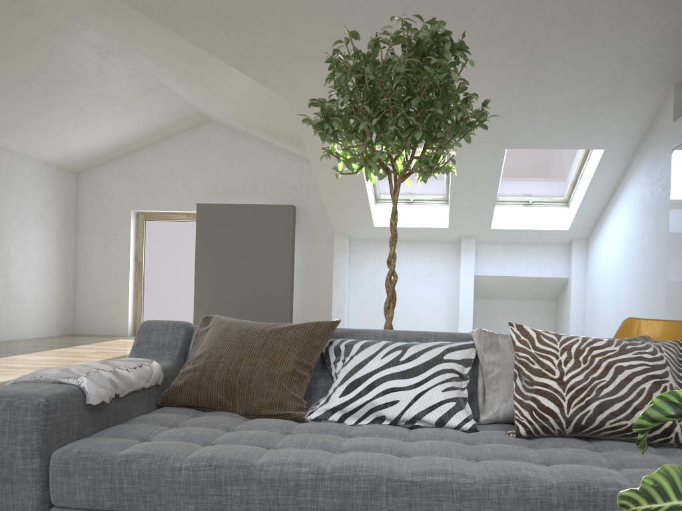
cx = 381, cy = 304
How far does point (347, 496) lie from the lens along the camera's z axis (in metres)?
1.37

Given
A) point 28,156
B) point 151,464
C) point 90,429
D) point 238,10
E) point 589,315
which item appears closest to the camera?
point 151,464

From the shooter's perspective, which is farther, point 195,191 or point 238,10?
point 195,191

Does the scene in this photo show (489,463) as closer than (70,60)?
Yes

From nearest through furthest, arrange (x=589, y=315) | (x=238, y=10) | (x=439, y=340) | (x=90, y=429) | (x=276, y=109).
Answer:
(x=90, y=429) < (x=439, y=340) < (x=238, y=10) < (x=276, y=109) < (x=589, y=315)

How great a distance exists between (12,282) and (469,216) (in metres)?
6.71

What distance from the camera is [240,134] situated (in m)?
9.85

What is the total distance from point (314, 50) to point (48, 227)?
250 inches

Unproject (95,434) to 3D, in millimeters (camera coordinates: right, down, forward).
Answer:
(-794, 360, 1640)

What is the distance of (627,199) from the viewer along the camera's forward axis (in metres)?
6.68

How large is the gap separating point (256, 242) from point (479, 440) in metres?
8.26

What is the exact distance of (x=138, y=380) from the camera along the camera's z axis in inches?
73.4

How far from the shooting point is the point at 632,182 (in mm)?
6519

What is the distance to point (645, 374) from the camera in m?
1.71

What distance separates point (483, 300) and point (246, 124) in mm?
4519

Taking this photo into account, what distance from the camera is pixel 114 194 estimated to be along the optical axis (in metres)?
10.1

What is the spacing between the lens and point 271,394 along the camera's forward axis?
6.28ft

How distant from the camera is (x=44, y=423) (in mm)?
1466

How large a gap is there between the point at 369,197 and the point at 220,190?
333cm

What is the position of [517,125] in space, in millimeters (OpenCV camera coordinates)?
(1409, -1858, 6126)

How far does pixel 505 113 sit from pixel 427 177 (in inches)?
151

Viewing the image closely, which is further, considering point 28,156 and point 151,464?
point 28,156

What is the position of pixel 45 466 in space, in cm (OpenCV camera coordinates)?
(-84, 40, 147)
